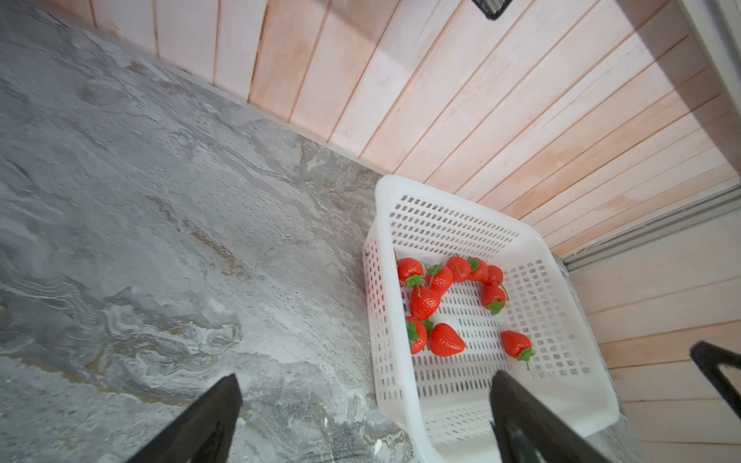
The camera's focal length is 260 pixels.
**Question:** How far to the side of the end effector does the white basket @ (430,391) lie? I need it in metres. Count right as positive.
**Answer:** 0.083

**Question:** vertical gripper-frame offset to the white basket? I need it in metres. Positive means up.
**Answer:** -0.217

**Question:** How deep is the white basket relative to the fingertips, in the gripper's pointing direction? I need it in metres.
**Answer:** 0.144

